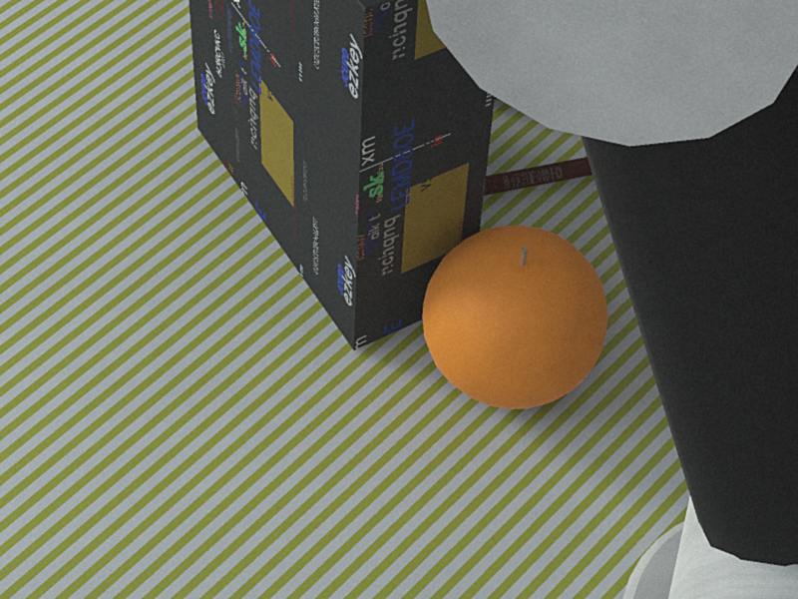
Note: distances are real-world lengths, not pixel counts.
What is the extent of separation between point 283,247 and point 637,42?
1.488 ft

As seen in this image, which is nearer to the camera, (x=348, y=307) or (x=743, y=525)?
(x=743, y=525)

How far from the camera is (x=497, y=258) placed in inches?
31.27

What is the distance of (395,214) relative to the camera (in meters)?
0.790

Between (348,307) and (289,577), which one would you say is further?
(348,307)

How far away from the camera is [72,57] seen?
96.0 cm

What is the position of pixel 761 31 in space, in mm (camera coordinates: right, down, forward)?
(84, -62, 433)

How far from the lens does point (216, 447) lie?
818 mm

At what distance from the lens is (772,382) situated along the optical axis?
1.835 feet

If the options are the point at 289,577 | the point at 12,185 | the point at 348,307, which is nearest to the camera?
the point at 289,577

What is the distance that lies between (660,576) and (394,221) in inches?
7.29

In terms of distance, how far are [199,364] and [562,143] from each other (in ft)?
0.731

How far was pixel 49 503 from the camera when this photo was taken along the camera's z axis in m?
0.798

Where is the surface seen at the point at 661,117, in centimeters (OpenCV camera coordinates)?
(6.5, -4.5, 46.2)

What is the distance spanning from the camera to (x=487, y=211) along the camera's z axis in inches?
35.71

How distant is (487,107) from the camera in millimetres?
770

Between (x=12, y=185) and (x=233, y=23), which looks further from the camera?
(x=12, y=185)

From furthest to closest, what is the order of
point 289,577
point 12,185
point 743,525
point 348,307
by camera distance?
point 12,185, point 348,307, point 289,577, point 743,525

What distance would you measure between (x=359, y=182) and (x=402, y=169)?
0.021 m

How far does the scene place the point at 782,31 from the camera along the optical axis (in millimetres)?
431

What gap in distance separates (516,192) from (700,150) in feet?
1.396

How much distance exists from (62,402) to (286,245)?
0.426ft

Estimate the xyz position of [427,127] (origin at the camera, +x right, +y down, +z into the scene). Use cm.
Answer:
(1.2, -7.0, 75.7)
